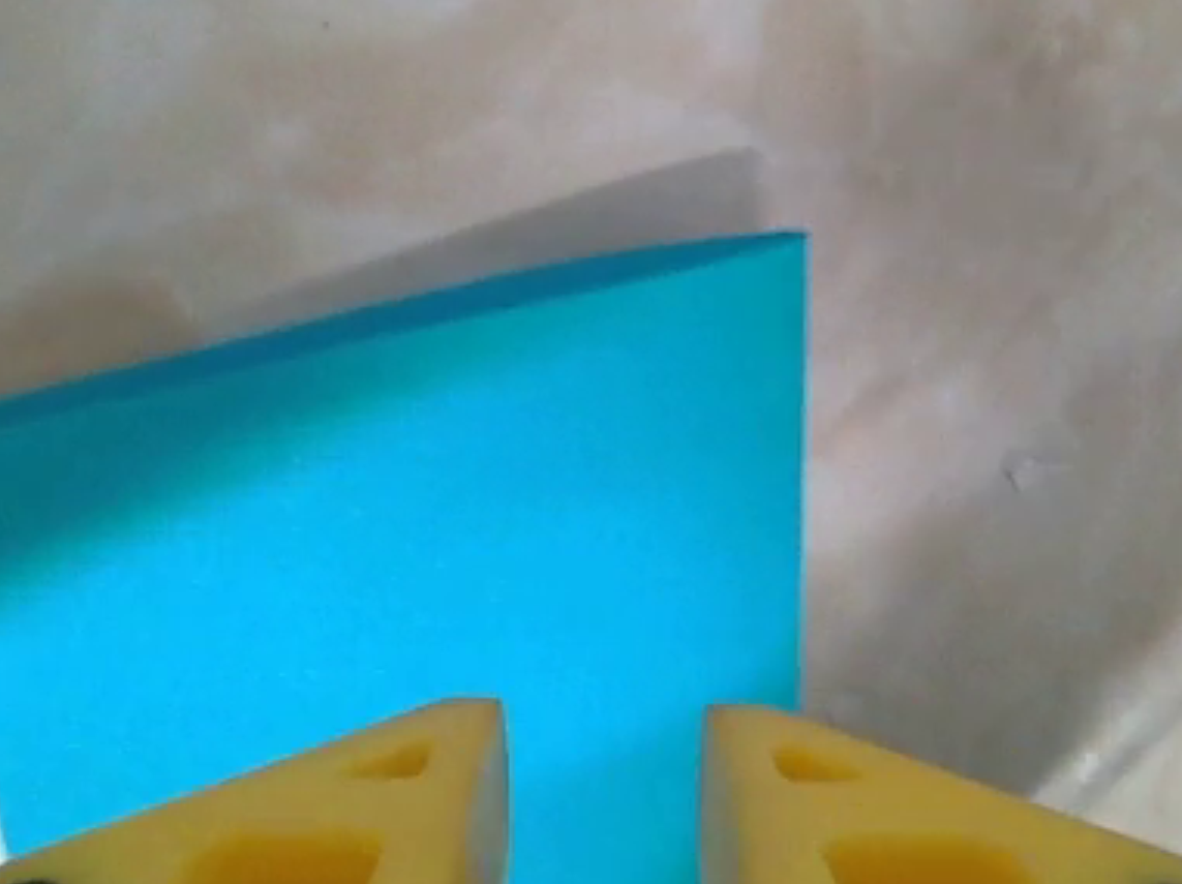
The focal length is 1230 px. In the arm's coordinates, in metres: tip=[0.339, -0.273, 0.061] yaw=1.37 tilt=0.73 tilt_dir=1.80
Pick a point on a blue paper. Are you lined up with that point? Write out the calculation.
Blue paper: at (513, 491)
Going straight down, the gripper lands at: (359, 603)
Error right in the picture ≈ 0.018 m
Error up in the picture ≈ 0.009 m
Picture right, in the arm's axes = (cos(yaw), sin(yaw)) = (cos(1.37), sin(1.37)) = (0.199, 0.980)
Picture up, in the arm's axes = (-sin(yaw), cos(yaw)) = (-0.980, 0.199)
Move = error right × picture right + error up × picture up = 0.018 × (0.199, 0.980) + 0.009 × (-0.980, 0.199) = (-0.005, 0.019) m
Target = tip + move = (0.339, -0.273) + (-0.005, 0.019) = (0.334, -0.254) m
Distance to move = √((-0.005)² + 0.019²) = 0.01965 m
Lined up (within 0.02 m)? 0.01965 < 0.02, so yes
